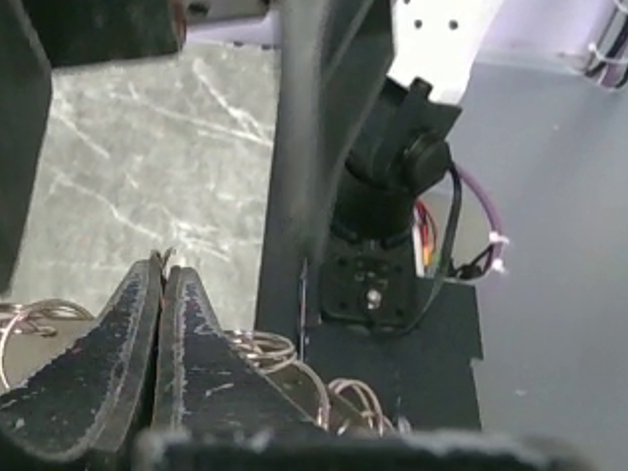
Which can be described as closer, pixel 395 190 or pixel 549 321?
pixel 395 190

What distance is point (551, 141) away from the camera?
0.74 metres

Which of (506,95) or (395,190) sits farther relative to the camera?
(506,95)

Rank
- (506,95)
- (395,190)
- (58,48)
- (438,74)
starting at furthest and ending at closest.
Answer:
(506,95) → (395,190) → (438,74) → (58,48)

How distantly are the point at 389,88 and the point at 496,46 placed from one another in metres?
0.37

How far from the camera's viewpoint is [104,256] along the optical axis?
567 mm

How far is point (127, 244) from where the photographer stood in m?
0.58

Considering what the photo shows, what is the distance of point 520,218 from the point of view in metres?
0.66

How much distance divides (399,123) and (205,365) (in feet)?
1.41

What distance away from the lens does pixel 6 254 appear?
171 millimetres

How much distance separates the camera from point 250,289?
570 mm

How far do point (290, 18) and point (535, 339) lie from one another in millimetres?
474

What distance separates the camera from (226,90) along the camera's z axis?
2.382ft

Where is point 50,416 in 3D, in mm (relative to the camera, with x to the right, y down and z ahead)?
(-27, 18, 77)

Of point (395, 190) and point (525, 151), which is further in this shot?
point (525, 151)

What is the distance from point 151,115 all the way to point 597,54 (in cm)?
45.4

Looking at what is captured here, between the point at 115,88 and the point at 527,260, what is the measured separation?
389 mm

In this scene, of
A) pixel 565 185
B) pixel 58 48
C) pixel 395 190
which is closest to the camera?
pixel 58 48

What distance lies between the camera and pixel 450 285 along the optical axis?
23.51 inches

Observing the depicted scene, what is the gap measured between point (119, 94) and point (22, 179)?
1.778 ft

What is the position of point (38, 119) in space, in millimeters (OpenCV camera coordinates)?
(-73, -31, 197)

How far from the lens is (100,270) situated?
0.56 m

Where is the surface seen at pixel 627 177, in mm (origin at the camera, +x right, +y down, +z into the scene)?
(271, -53, 722)
